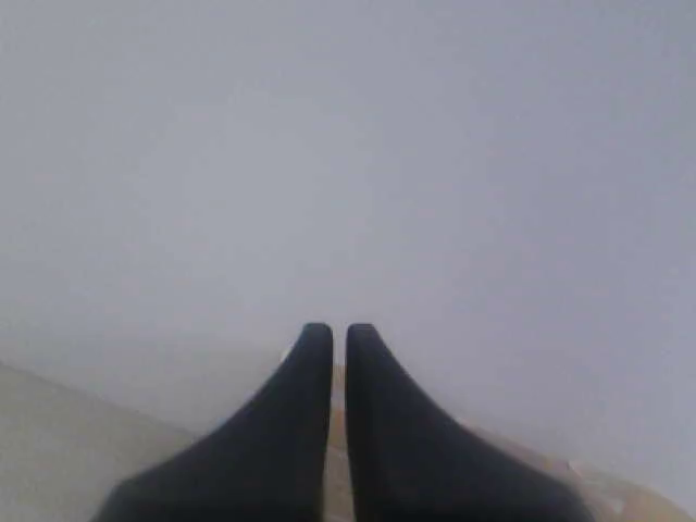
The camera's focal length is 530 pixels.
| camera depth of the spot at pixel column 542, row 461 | 69.3 cm. |
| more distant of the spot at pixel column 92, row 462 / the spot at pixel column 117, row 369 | The spot at pixel column 117, row 369. |
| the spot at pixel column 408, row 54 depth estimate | 65.7 cm. |
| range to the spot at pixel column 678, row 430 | 72.7 cm. |
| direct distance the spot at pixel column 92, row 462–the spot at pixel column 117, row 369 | 14.2 cm. |
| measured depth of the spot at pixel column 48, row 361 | 66.0 cm. |
